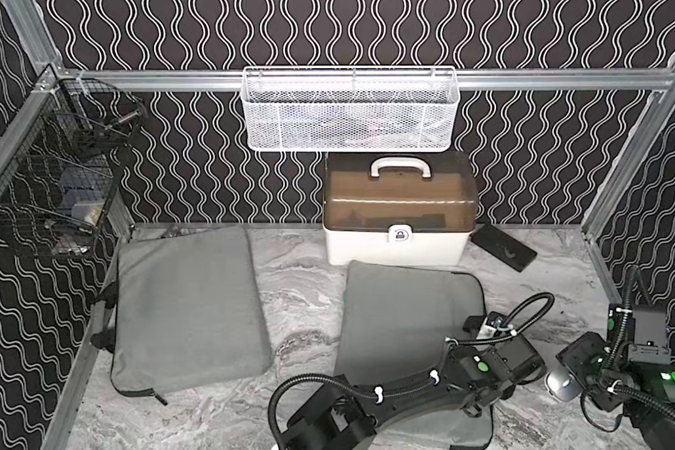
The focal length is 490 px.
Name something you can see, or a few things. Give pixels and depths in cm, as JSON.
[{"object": "black flat pouch", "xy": [506, 250], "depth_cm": 115.5}, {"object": "brown lid storage box", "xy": [398, 208], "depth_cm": 112.9}]
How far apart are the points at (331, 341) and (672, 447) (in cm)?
63.2
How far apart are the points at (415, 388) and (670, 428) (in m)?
0.28
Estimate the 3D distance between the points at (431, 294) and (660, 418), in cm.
57.8
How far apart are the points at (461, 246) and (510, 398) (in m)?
0.34
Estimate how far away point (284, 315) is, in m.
1.06
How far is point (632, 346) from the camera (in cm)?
59.6
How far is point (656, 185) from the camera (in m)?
1.02
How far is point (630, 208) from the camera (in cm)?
112.4
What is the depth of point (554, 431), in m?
0.91
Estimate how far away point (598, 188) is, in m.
1.18
